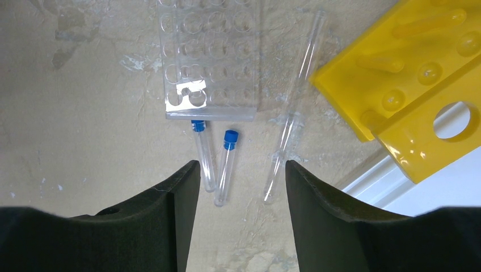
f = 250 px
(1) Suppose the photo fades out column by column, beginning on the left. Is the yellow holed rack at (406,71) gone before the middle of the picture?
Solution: No.
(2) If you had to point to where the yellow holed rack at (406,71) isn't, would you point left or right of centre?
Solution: Left.
